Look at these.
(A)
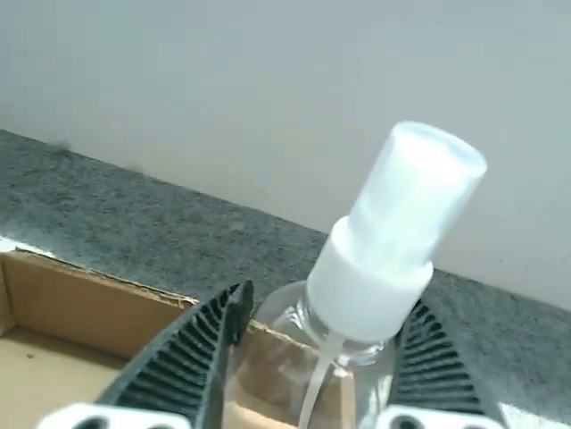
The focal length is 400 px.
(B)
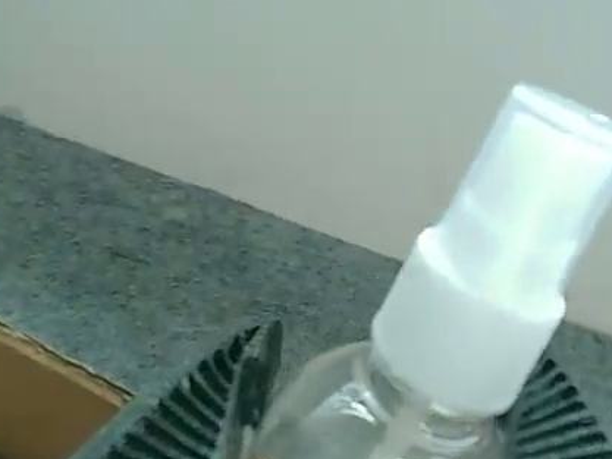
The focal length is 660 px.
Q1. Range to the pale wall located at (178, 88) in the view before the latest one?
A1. 28.3 cm

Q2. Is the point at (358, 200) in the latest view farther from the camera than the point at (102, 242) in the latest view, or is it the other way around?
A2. the point at (358, 200) in the latest view

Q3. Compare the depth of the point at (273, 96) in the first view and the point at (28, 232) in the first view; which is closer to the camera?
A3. the point at (28, 232) in the first view

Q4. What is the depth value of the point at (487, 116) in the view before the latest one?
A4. 25.3 cm

